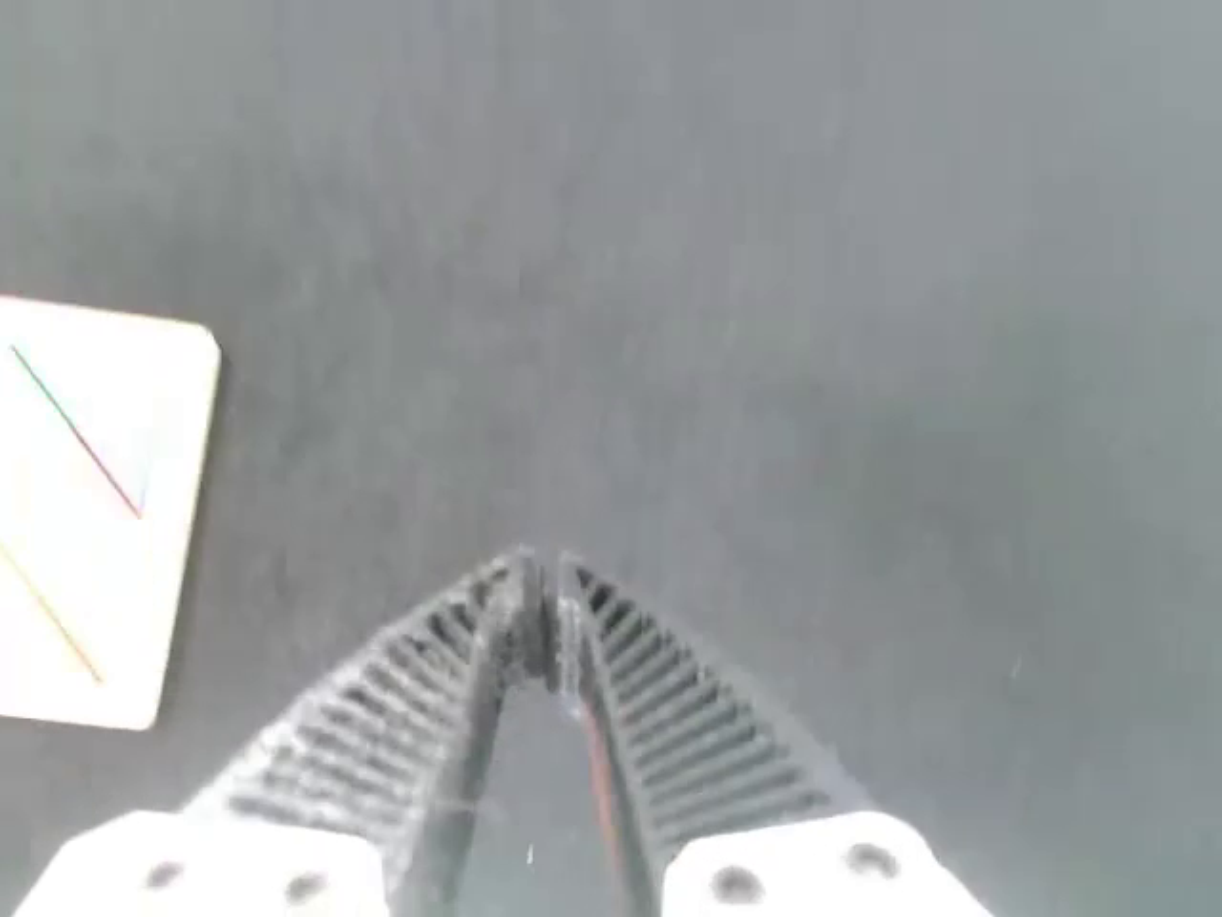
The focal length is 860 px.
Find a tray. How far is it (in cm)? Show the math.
Location: (115, 365)
Opposite edges: (67, 723), (113, 311)
Size in pixels = √((113 − 67)² + (723 − 311)²) = 415 px
Physical size ≈ 12.9 cm
Depth = focal length × physical size ÷ size in pixels = 860 × 12.9 ÷ 415 = 26.7 cm
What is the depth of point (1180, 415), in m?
0.329
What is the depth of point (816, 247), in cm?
31.7
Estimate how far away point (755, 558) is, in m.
0.302
